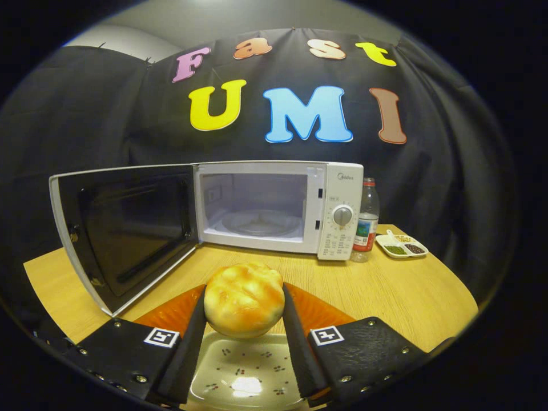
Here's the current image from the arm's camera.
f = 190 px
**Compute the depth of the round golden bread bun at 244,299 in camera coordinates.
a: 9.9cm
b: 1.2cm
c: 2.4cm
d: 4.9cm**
a: 9.9cm

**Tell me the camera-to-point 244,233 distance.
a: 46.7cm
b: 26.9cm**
a: 46.7cm

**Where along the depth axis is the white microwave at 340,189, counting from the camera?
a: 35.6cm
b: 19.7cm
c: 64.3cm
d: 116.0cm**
a: 35.6cm

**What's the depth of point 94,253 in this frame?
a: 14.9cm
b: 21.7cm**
a: 14.9cm

